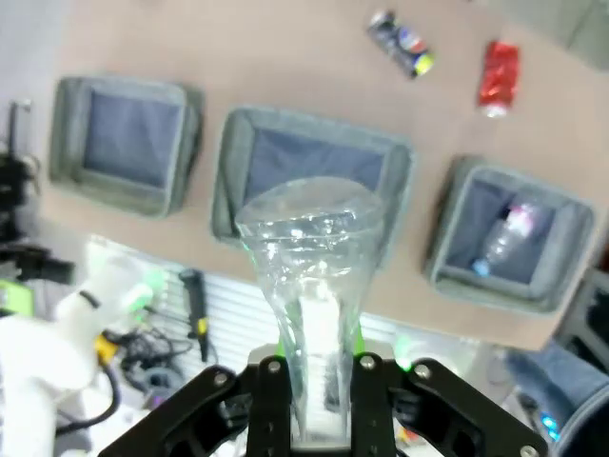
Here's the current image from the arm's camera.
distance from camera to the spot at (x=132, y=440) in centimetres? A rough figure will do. 8 centimetres
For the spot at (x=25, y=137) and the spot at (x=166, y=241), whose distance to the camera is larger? the spot at (x=25, y=137)
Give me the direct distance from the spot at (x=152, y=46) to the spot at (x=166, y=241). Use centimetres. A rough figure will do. 37 centimetres
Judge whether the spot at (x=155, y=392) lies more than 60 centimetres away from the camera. yes
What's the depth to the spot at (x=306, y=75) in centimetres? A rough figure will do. 52 centimetres
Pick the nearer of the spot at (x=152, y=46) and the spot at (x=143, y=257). the spot at (x=152, y=46)
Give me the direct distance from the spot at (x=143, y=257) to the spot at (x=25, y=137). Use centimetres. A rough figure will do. 157 centimetres
